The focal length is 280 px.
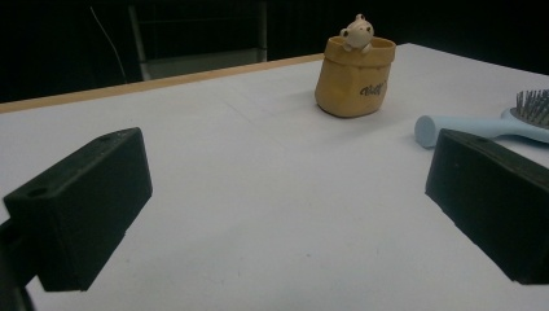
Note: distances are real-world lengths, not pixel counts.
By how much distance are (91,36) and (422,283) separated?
166.5cm

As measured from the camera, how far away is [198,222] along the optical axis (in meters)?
0.186

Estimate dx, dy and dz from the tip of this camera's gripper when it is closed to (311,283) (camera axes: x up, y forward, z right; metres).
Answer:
(-0.074, 0.045, 0.015)

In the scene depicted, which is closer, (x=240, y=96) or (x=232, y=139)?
(x=232, y=139)

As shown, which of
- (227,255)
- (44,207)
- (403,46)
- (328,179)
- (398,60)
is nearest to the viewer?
(44,207)

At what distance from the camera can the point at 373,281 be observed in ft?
0.505

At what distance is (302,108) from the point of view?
346mm

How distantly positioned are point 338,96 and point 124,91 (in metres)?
0.313

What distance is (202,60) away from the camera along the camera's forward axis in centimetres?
172.4

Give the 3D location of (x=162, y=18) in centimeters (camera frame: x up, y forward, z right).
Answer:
(74.2, 150.9, -60.9)

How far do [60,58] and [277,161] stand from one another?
1.555m

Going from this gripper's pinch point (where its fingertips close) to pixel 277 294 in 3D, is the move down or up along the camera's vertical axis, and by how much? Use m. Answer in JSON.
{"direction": "down", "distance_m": 0.077}

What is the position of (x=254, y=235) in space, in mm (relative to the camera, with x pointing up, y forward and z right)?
(-50, 179, -13)

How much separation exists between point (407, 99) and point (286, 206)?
27.4 centimetres

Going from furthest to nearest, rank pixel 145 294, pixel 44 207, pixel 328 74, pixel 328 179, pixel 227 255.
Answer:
pixel 328 74 → pixel 328 179 → pixel 227 255 → pixel 145 294 → pixel 44 207

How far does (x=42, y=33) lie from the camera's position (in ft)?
4.181

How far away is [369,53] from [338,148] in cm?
10.5

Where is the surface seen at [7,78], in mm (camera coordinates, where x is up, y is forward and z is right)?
(398, 1433, -1374)

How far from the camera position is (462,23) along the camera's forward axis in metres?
0.756

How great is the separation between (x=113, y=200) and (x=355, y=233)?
0.495ft

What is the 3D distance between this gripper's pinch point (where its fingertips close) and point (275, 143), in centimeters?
16.8

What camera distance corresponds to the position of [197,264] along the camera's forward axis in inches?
6.29

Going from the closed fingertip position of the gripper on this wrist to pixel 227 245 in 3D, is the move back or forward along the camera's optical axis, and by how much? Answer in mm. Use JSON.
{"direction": "forward", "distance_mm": 64}

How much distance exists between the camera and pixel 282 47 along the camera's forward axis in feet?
6.388

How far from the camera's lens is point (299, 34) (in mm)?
1978

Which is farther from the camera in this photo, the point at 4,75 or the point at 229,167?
the point at 4,75

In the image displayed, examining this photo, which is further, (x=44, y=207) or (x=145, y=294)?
(x=145, y=294)
